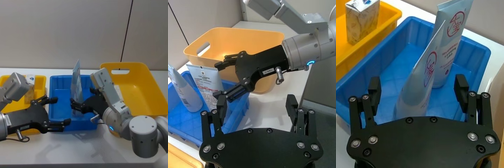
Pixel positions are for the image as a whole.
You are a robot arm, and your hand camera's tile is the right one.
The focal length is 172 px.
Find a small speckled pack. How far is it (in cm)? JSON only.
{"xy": [361, 18], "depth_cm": 30.3}
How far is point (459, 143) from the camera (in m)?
0.104
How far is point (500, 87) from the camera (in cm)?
25.4
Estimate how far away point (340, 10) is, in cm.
41.7
